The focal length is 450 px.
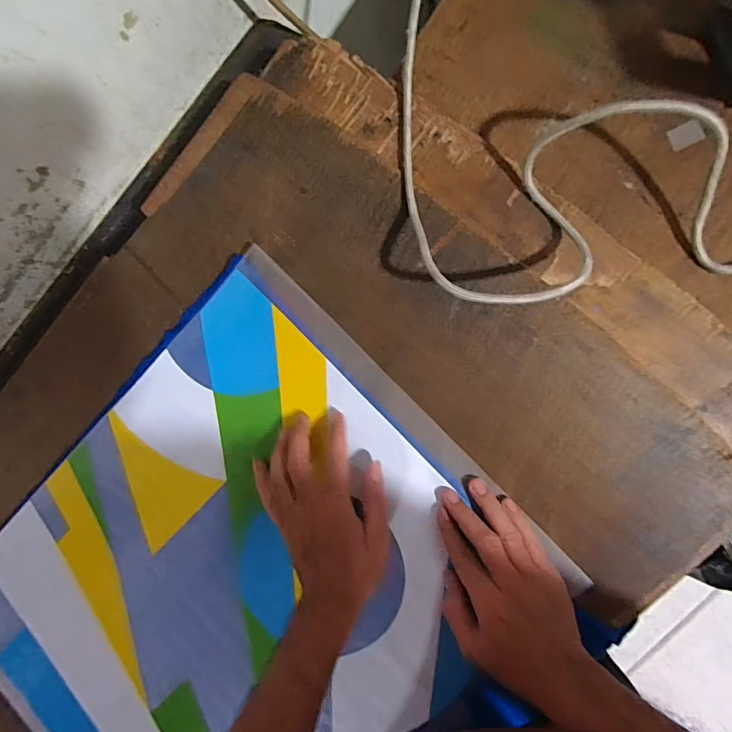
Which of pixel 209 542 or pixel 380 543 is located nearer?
pixel 380 543

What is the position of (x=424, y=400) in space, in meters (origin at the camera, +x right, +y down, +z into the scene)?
(0.055, 0.032, 0.417)

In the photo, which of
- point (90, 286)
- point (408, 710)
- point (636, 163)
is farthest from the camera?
point (90, 286)

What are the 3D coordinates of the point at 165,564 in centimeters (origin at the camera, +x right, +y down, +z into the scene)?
(-20.6, 20.3, 45.8)

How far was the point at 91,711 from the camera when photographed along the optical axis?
1.580 ft

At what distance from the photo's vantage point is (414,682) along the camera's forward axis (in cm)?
42.6

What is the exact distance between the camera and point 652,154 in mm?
384

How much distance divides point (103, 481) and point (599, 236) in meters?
0.541

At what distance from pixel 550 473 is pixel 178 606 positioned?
0.387 meters

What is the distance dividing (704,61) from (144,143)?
54.7 centimetres

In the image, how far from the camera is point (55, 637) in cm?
49.2

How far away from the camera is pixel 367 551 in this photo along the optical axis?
0.380m

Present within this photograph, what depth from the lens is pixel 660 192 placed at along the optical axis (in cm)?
38.3

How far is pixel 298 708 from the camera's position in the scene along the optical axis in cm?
33.4

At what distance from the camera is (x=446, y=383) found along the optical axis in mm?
414

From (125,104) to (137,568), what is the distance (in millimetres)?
479

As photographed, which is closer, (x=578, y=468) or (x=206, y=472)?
(x=578, y=468)

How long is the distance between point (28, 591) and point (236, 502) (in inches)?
10.52

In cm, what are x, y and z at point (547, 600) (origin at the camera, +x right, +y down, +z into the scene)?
(14.9, 19.2, 36.6)

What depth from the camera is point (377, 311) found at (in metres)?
0.420

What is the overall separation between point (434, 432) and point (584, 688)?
0.222 m

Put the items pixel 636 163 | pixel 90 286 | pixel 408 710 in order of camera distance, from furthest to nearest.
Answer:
1. pixel 90 286
2. pixel 408 710
3. pixel 636 163
